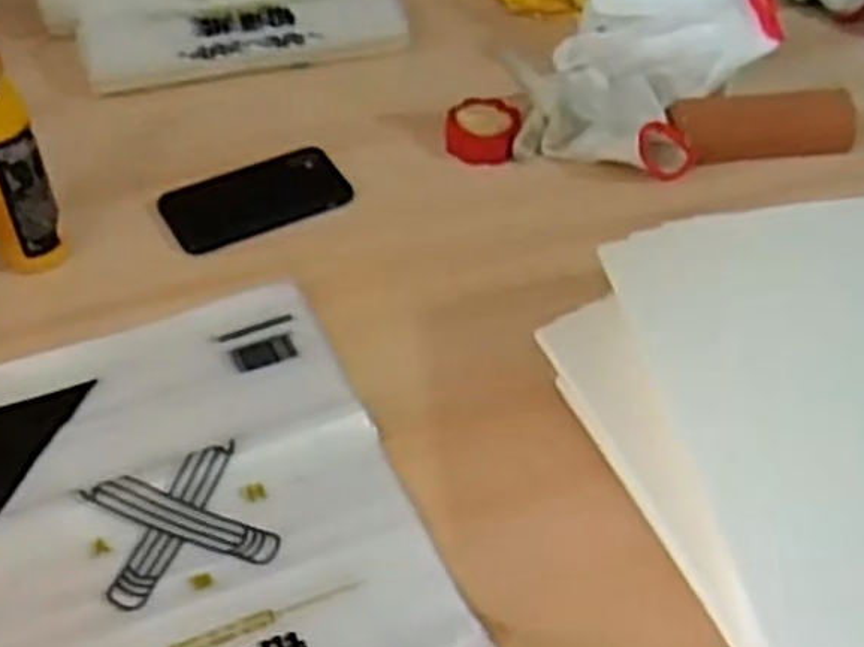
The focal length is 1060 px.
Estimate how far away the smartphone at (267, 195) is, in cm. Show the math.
Opposite edges: (168, 230), (342, 172)
Actual size across the view ≈ 15.1 cm
Size in the image = √((342 − 168)² + (230 − 172)²) = 183 px
Depth = focal length × actual size / size in the image = 1060 × 15.1 / 183 = 87.5 cm
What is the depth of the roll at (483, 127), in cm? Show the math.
Opposite edges: (444, 122), (523, 122)
Actual size across the view ≈ 6.8 cm
Size in the image = 523 − 444 = 79 px
Depth = focal length × actual size / size in the image = 1060 × 6.8 / 79 = 91.2 cm
